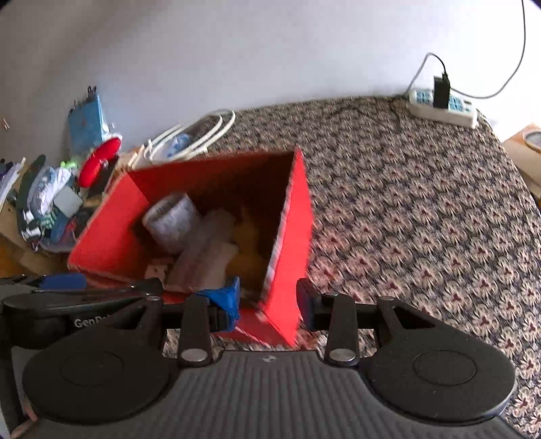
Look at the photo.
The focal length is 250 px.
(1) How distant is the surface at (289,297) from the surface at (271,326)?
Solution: Approximately 5 cm
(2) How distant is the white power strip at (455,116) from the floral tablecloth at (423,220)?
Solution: Approximately 30 cm
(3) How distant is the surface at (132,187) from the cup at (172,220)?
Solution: Approximately 13 cm
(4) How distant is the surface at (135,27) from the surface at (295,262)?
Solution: Approximately 77 cm
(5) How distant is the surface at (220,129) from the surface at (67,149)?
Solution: Approximately 84 cm
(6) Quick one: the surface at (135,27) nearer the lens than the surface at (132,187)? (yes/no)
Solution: No
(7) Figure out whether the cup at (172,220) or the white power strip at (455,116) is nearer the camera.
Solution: The cup
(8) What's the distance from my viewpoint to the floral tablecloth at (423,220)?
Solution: Approximately 32 cm
